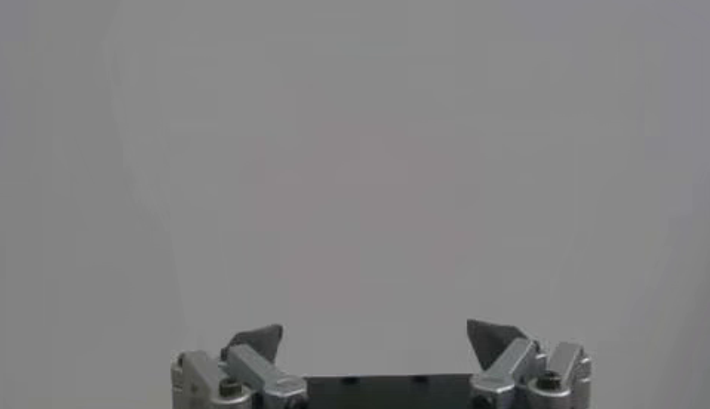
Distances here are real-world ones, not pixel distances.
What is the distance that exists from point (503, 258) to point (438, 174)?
0.391 feet

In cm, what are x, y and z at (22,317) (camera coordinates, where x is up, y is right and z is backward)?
(-13.4, -39.3, -57.3)

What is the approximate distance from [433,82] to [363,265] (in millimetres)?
224

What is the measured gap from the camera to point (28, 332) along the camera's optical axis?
57.1 centimetres

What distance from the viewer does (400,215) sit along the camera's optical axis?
1.818ft

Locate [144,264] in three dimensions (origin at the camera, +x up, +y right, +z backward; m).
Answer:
(-0.070, -0.244, -0.565)

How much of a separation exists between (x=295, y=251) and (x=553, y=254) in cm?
28.6

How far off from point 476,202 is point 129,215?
1.312ft

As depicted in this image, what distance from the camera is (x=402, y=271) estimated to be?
54.7cm

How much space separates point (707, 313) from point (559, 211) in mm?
181

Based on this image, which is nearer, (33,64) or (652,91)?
(652,91)

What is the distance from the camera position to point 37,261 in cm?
57.6

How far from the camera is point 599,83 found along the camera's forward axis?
53.7cm

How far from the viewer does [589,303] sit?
0.515 m

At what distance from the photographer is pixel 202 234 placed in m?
0.563

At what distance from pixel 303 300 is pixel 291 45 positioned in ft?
0.964

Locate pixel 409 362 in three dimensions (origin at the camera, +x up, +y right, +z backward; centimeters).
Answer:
(-17.6, 6.1, -53.6)

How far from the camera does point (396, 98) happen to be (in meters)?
0.566

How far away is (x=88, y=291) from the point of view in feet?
1.861
